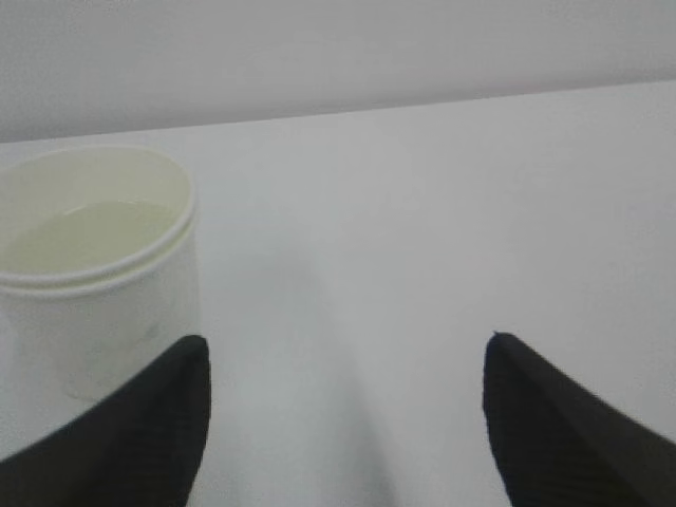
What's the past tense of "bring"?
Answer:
brought
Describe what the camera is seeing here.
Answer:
A white, open-topped round container stands at the left of a plain pale surface, with two dark gripper fingers at the bottom of the frame.
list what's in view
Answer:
white cup-like container, pale tabletop, pale wall, two dark gripper fingers
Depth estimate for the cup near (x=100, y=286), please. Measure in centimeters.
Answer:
I'd estimate 14.7 cm.
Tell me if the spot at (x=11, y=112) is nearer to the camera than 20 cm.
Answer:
no
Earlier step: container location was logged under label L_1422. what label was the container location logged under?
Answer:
L_1422
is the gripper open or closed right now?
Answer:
Open, fingers apart
